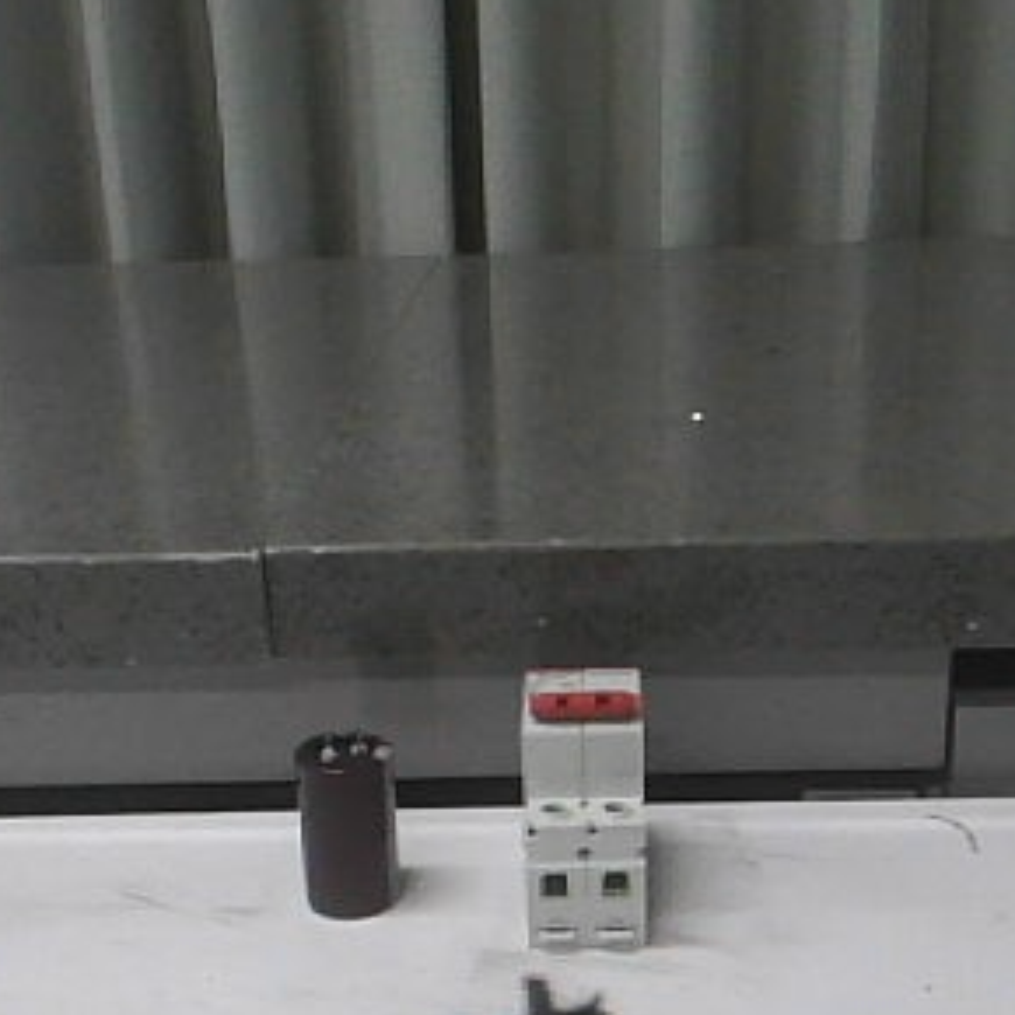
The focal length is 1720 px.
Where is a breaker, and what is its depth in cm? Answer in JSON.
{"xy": [586, 827], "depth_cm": 49.2}
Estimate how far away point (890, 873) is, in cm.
54.1
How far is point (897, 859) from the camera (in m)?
0.550
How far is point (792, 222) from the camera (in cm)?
115.3
